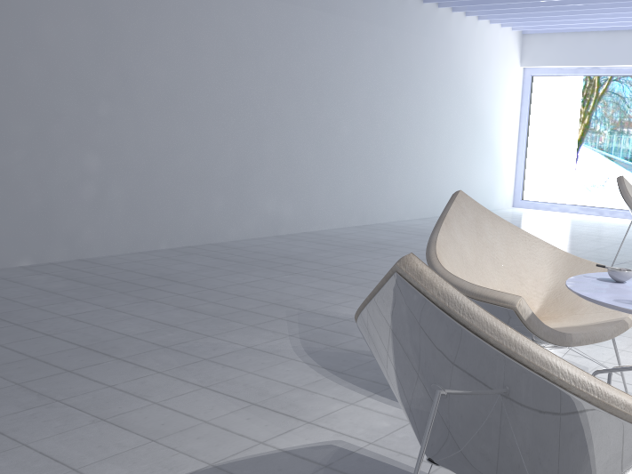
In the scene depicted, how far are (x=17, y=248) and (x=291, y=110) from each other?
2.98 m

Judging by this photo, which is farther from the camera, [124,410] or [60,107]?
[60,107]

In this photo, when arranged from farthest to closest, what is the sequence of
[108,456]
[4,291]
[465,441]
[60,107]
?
1. [60,107]
2. [4,291]
3. [108,456]
4. [465,441]

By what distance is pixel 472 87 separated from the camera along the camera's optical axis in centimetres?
1007

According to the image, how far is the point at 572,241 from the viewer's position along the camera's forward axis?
26.0ft

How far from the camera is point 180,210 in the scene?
20.6ft

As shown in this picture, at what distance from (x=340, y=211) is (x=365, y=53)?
164cm

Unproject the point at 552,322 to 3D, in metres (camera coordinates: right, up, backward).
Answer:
(0.94, -0.34, -3.16)

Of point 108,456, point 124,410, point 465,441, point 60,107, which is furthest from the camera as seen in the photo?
point 60,107

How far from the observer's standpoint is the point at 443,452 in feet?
5.91

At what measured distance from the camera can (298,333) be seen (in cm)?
385

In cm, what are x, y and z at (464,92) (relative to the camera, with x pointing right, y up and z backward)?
(186, 182, -991)

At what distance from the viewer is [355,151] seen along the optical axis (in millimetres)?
8138

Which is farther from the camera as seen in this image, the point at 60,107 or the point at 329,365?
the point at 60,107

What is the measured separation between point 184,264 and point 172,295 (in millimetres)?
1030

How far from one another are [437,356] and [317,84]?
6171mm

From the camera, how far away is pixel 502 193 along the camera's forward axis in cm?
1120

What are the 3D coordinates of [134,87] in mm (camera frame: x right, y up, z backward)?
(-1334, 1098, -5746)

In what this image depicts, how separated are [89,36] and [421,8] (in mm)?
4586

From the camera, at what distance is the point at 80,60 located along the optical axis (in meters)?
5.34

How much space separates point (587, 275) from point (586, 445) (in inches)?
53.3

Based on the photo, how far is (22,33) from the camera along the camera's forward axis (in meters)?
4.97
